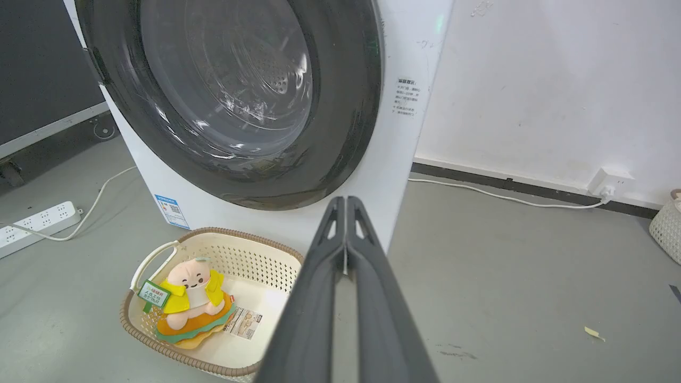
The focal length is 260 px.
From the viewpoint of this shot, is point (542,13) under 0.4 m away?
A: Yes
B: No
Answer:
B: No
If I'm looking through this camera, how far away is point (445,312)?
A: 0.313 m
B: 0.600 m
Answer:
B: 0.600 m
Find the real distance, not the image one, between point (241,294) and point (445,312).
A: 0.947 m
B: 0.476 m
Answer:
B: 0.476 m
